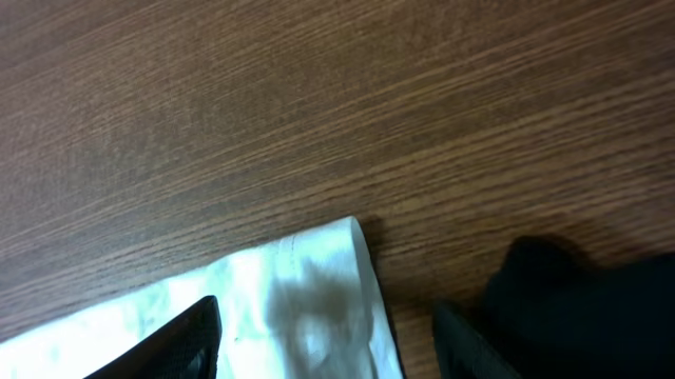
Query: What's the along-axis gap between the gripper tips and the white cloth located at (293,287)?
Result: 1.9 centimeters.
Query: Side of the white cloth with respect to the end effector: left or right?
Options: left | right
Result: left
